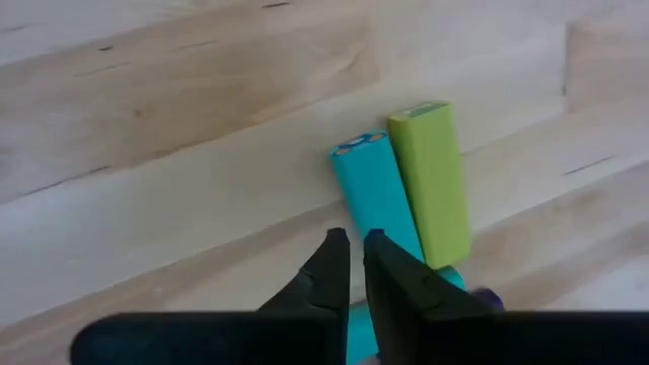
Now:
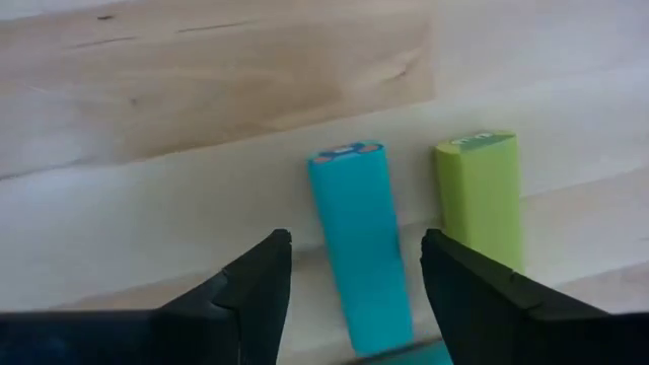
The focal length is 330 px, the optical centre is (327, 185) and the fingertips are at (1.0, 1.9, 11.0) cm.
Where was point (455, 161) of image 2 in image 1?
[405, 128]
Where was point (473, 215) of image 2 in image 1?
[424, 171]
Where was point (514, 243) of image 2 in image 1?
[458, 194]
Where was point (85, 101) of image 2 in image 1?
[97, 119]
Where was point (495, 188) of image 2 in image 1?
[438, 146]
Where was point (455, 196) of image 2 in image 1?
[409, 156]
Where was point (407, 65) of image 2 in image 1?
[354, 57]
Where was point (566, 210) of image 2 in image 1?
[498, 159]
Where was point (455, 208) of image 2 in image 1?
[410, 167]
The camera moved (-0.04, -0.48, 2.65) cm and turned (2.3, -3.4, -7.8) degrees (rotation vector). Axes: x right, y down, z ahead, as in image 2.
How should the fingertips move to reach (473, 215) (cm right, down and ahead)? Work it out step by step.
In image 1: (424, 171)
Lens distortion: small
Without the rotation = (424, 171) rotated by (-2.3, 3.4, 7.8) degrees = (446, 199)
Shift in x = 446 − 473 = -27 px
Pixels from centre = 446 − 327 = 119 px
Depth = (focal length × move right − pixels from centre × move ahead) ÷ shift = (330 × (-0.04) − 119 × 2.65) ÷ (-27) = (-13.2 − 315.35) ÷ (-27) = -328.55 ÷ (-27) = 12.2 cm
Right of the camera = (x − centre x) × depth ÷ focal length = (473 − 327) × 12.2 ÷ 330 = 5.4 cm
Down from the camera = (y − centre y) × depth ÷ focal length = (215 − 185) × 12.2 ÷ 330 = 1.1 cm
Offset = (right, down, depth) − fingertips = (5.4, 1.1, 12.2) − (1.0, 1.9, 11.0) = (4.4, -0.8, 1.2) cm
Between the fingers? maybe
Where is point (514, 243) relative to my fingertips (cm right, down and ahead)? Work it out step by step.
In image 1: (458, 194)
Lens distortion: small
Without the rotation = (458, 194) rotated by (-2.3, 3.4, 7.8) degrees = (478, 227)
Shift in x = 478 − 514 = -36 px
Pixels from centre = 478 − 327 = 151 px
Depth = (focal length × move right − pixels from centre × move ahead) ÷ shift = (330 × (-0.04) − 151 × 2.65) ÷ (-36) = (-13.2 − 400.15) ÷ (-36) = -413.35 ÷ (-36) = 11.5 cm
Right of the camera = (x − centre x) × depth ÷ focal length = (514 − 327) × 11.5 ÷ 330 = 6.5 cm
Down from the camera = (y − centre y) × depth ÷ focal length = (243 − 185) × 11.5 ÷ 330 = 2.0 cm
Offset = (right, down, depth) − fingertips = (6.5, 2.0, 11.5) − (1.0, 1.9, 11.0) = (5.5, 0.1, 0.5) cm
Between the fingers? no
